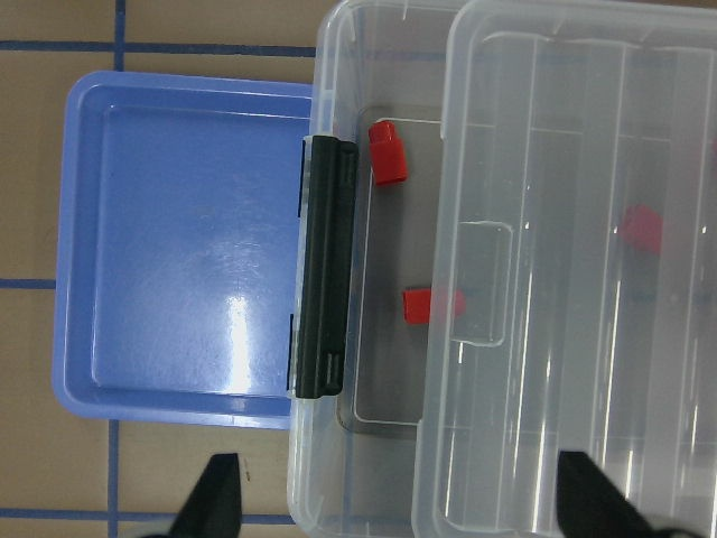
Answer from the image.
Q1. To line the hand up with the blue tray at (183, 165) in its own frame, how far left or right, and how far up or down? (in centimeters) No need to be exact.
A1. You'd move 19 centimeters left and 13 centimeters up.

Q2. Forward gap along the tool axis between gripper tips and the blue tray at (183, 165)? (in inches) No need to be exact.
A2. The blue tray at (183, 165) is 15 inches ahead.

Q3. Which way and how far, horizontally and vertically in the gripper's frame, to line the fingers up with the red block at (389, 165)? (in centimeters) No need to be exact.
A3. Go 1 centimeter right and 12 centimeters up.

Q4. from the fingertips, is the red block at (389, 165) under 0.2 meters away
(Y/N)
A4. N

